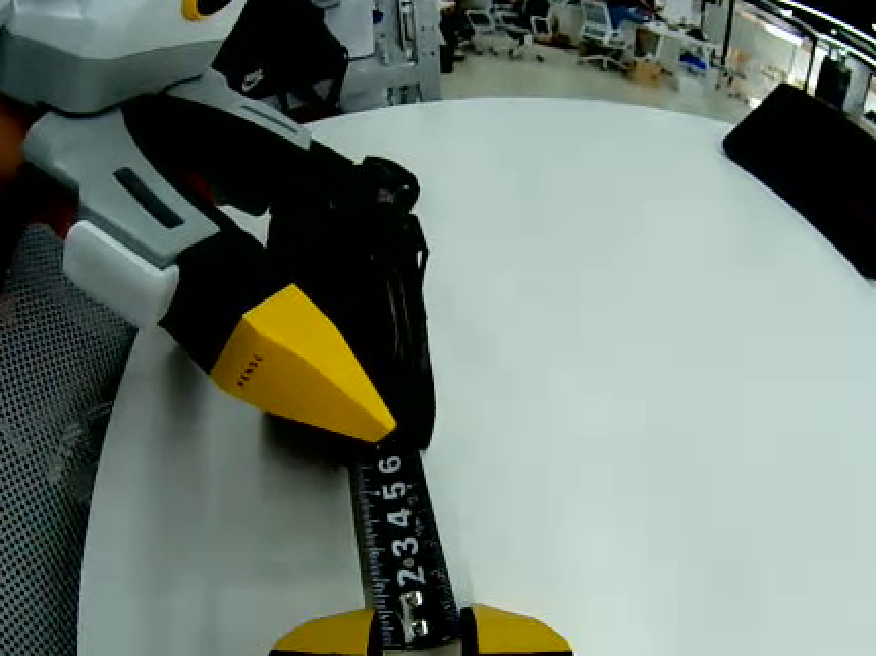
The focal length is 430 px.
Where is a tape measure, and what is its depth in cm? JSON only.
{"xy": [410, 589], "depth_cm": 11.0}
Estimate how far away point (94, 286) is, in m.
0.09
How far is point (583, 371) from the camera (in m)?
0.17
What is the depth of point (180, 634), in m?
0.12
